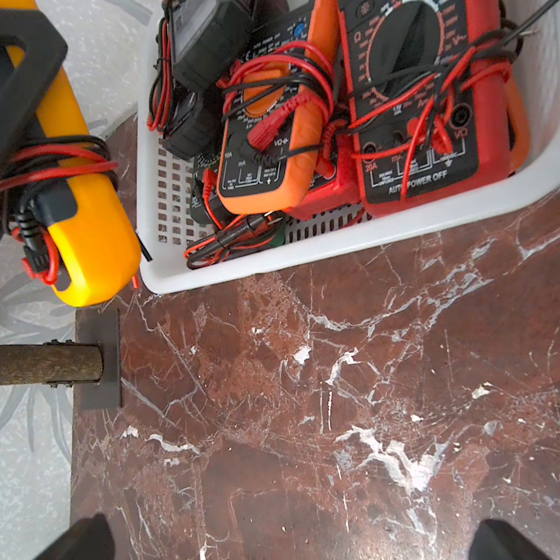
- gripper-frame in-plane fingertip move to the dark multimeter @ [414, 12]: 6.7 centimetres right / 13.0 centimetres up
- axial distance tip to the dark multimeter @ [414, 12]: 19.5 centimetres
